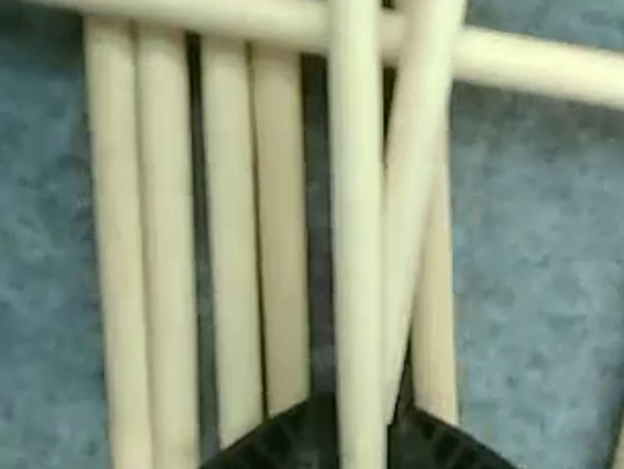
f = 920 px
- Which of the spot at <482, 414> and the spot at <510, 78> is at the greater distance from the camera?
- The spot at <482, 414>.
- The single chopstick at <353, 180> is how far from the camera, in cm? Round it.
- 12 cm.
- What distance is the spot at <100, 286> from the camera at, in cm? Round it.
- 13 cm.
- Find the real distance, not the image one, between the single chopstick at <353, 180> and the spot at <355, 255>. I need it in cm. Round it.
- 1 cm.
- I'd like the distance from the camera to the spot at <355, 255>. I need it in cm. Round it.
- 12 cm.
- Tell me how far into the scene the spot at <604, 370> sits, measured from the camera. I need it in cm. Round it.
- 14 cm.
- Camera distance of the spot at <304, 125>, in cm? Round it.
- 13 cm.
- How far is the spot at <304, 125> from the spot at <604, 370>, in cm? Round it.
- 6 cm.
